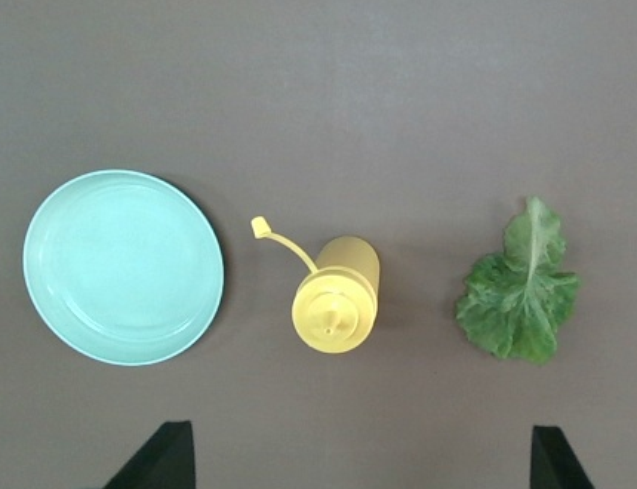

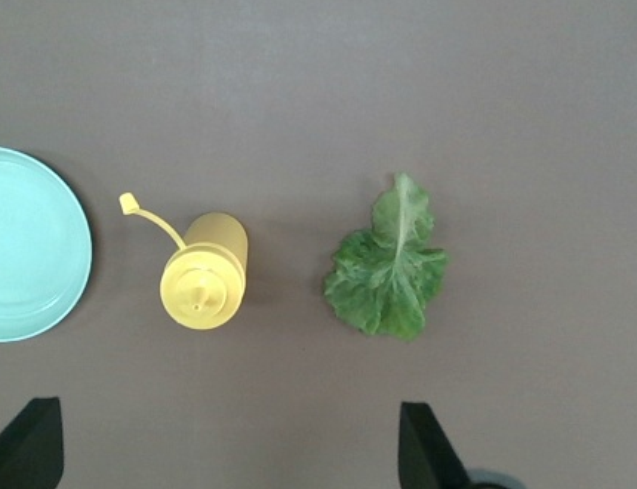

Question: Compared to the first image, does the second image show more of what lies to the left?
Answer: No

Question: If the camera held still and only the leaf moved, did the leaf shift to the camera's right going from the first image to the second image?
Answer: No

